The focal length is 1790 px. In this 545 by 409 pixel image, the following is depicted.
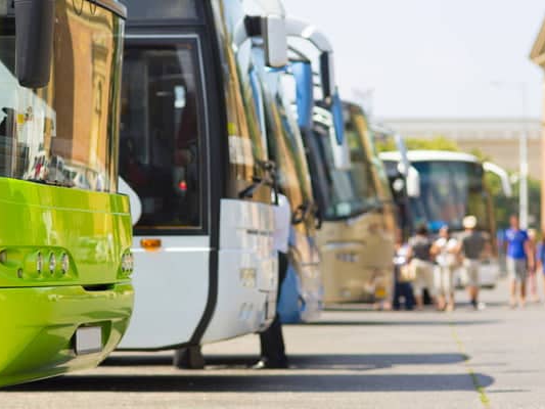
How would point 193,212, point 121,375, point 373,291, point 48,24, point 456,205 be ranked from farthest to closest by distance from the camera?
point 456,205 > point 373,291 > point 121,375 > point 193,212 > point 48,24

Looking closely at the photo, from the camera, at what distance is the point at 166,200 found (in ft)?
40.2

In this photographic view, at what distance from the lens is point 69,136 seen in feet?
28.5

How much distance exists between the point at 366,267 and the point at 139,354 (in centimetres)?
776

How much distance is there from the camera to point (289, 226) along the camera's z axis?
1492cm

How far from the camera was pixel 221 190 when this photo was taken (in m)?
12.2

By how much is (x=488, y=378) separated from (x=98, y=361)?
18.2ft

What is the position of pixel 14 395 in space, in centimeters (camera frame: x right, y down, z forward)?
(-179, 132, 1237)

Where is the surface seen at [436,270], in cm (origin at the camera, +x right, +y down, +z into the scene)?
(290, 117, 3188)

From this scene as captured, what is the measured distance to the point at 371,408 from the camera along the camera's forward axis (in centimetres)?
1125

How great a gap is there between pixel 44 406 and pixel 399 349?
7.72 m

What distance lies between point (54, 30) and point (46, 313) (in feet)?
4.56

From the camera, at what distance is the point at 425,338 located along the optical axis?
20.8 meters

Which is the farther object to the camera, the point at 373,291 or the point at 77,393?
the point at 373,291

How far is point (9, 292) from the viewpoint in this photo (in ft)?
25.4

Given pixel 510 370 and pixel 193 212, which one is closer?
pixel 193 212

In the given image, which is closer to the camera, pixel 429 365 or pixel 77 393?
pixel 77 393

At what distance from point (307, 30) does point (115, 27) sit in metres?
5.77

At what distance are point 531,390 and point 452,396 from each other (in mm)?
764

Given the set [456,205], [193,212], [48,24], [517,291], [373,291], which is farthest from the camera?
[517,291]

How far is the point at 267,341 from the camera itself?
15171 mm

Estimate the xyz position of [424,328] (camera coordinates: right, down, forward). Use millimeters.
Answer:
(2029, 1655, 23925)

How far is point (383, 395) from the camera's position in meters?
12.4
